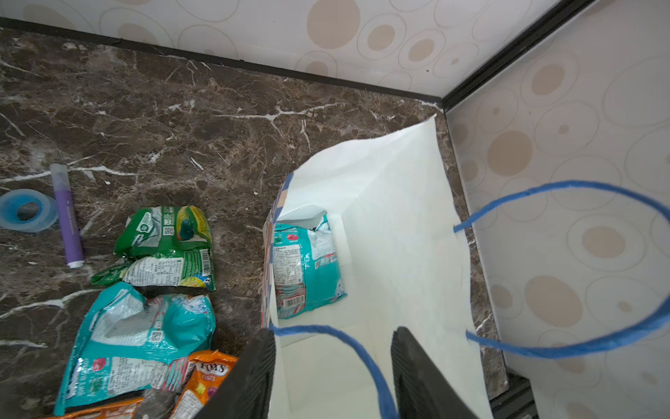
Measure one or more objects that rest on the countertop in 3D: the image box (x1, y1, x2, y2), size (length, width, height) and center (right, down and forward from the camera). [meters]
green snack packet: [91, 206, 215, 291], [0.129, 0.103, 0.069], [-0.232, 0.046, 0.322] m

